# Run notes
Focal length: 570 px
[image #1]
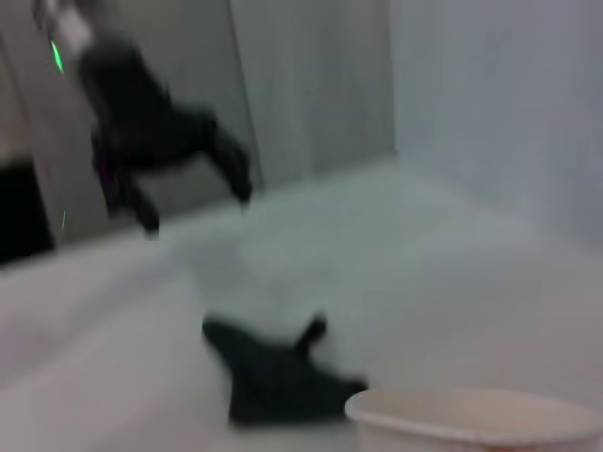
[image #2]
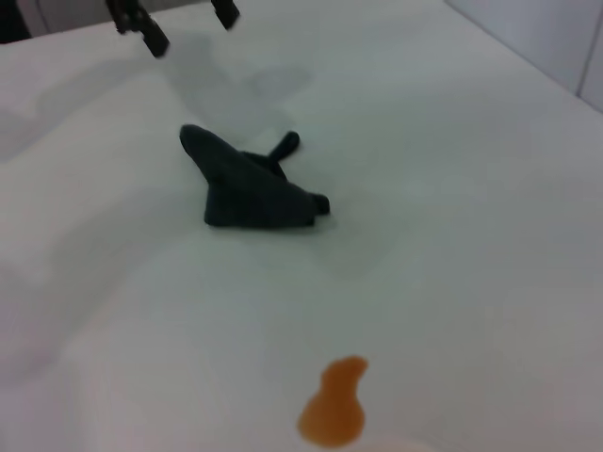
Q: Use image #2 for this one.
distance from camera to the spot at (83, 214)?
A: Around 477 millimetres.
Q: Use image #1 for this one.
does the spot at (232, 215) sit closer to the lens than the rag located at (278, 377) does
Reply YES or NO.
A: NO
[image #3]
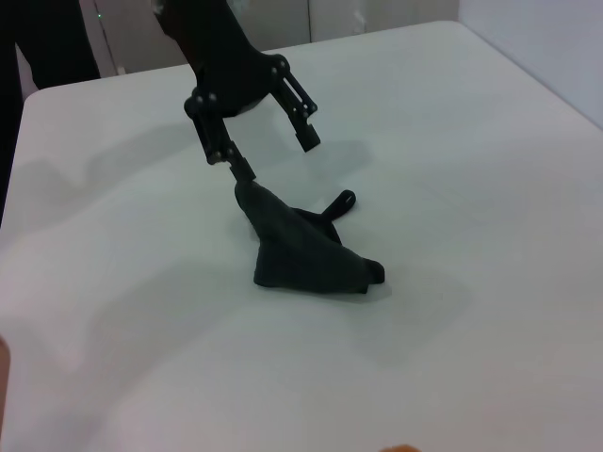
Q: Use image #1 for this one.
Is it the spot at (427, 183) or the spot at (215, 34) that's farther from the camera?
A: The spot at (215, 34), it's more distant.
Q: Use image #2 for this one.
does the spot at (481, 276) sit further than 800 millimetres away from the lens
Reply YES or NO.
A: NO
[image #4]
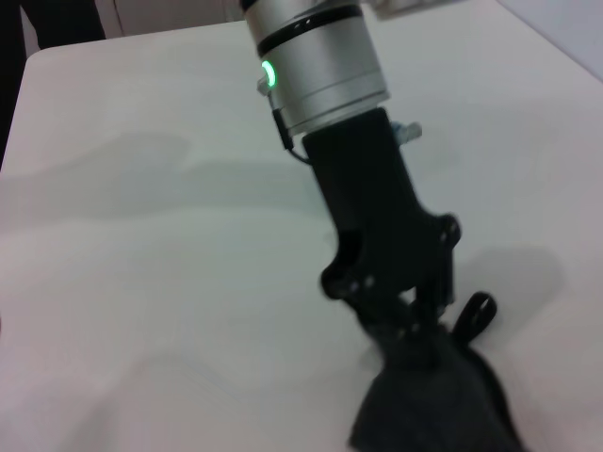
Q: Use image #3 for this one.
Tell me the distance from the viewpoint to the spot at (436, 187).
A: The camera is 531 millimetres from the spot at (436, 187).
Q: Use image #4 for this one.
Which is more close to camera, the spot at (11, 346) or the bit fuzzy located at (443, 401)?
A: The bit fuzzy located at (443, 401) is closer.
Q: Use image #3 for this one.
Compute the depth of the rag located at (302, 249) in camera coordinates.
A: The camera is 438 millimetres from the rag located at (302, 249).
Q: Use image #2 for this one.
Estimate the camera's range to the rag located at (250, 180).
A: That's 453 millimetres.
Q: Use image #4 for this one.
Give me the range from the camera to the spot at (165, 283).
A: I'd say 408 millimetres.
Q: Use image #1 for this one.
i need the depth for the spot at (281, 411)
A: Looks like 384 millimetres.
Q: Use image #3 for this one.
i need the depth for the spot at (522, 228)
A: About 484 millimetres.
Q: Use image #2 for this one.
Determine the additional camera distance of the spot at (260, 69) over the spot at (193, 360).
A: Estimated 257 millimetres.
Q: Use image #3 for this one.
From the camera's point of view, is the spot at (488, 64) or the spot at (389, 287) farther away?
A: The spot at (488, 64) is farther.
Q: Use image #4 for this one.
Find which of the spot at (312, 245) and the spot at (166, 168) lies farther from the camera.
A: Looks like the spot at (166, 168).
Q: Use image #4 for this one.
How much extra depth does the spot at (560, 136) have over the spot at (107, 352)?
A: Close to 156 millimetres.
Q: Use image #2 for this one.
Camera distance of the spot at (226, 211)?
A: Looks like 454 millimetres.
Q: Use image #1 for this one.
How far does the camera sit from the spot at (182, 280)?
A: The camera is 569 millimetres from the spot at (182, 280).
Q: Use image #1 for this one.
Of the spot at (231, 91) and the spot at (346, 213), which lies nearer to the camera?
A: It's the spot at (346, 213).
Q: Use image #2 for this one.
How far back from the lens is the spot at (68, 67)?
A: Somewhere near 651 millimetres.
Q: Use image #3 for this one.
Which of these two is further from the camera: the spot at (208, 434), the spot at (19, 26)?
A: The spot at (19, 26), I'd say.
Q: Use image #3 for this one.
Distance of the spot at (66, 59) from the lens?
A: Depth: 1145 millimetres.
